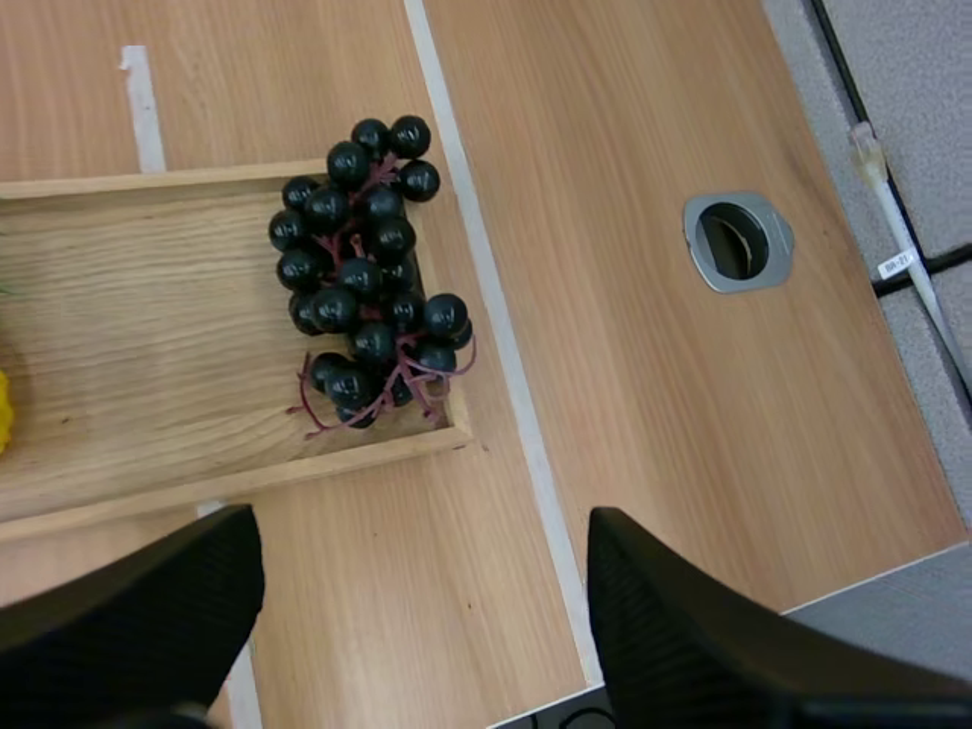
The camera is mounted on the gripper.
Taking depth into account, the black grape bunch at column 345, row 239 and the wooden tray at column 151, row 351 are 4.2 inches apart.
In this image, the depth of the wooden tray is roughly 11.0 inches.
